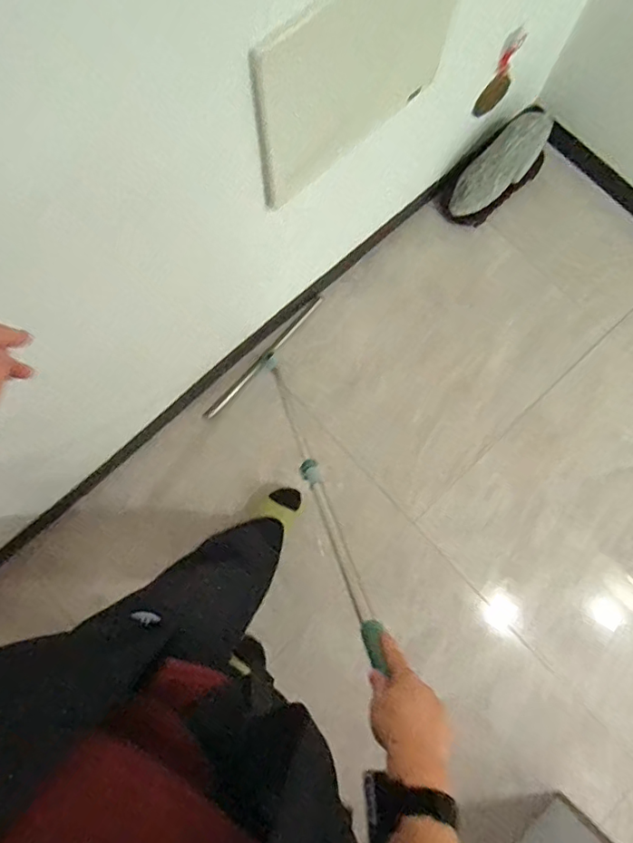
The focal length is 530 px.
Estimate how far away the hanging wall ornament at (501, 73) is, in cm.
127.0
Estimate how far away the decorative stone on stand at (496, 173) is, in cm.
149.0
